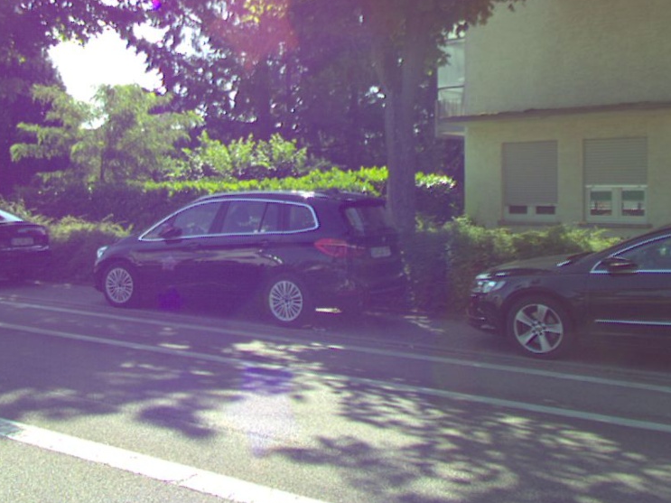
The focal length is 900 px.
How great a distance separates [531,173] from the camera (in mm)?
20756

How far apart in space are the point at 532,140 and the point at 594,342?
11893mm

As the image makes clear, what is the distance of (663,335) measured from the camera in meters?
8.97

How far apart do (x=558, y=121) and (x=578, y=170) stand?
3.54ft

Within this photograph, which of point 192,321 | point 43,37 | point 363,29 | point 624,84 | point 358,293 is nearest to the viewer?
point 358,293

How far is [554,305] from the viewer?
950 centimetres

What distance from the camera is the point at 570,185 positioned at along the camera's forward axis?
20186 mm

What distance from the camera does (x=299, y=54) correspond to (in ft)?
113

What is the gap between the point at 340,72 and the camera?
3468 centimetres

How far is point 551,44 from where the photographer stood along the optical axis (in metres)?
20.3

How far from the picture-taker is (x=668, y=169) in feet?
62.3

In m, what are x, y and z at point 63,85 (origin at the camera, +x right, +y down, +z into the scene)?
(-7.94, -4.71, 25.34)

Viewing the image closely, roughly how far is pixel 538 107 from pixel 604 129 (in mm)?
1485

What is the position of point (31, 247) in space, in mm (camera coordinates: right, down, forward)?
(-5134, -21, 14695)

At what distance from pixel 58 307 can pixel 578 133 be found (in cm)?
1205

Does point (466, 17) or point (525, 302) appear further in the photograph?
point (466, 17)

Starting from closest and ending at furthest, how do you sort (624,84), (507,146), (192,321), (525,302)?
(525,302) < (192,321) < (624,84) < (507,146)

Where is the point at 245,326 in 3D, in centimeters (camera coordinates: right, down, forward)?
(-113, 91, 1125)

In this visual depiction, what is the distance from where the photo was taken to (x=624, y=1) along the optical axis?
19.3 metres

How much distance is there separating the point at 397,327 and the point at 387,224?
4.12ft

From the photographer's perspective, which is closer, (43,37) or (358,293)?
(358,293)

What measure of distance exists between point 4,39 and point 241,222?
897cm

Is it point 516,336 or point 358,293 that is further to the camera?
point 358,293
